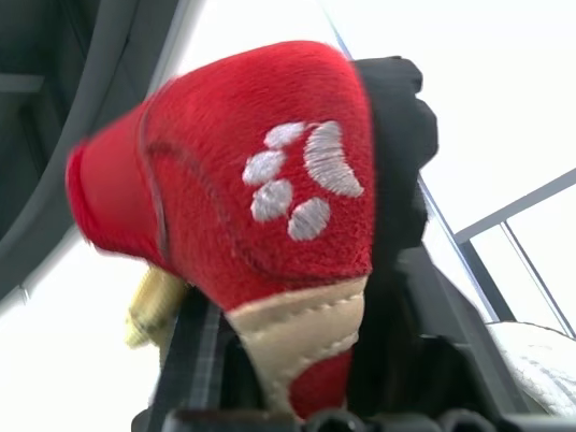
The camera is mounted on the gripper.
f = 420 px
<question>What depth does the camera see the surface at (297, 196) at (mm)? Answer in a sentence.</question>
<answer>The camera is separated from the surface at (297, 196) by 57 mm.</answer>
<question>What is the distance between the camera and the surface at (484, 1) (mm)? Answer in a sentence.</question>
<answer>The distance from the camera to the surface at (484, 1) is 920 mm.</answer>
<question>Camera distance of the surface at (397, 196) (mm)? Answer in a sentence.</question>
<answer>The photo places the surface at (397, 196) at a depth of 66 mm.</answer>
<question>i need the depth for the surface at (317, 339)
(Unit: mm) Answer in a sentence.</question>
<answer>The estimated depth of the surface at (317, 339) from the camera is 61 mm.</answer>
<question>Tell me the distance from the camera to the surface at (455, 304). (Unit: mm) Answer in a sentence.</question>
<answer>In this image, the depth of the surface at (455, 304) is roughly 64 mm.</answer>
